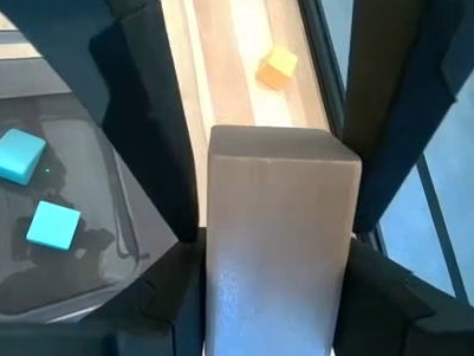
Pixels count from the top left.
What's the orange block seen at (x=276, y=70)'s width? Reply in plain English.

Around 1.4 inches, I'd say.

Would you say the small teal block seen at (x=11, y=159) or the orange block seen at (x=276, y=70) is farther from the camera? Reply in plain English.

The orange block sits farther back.

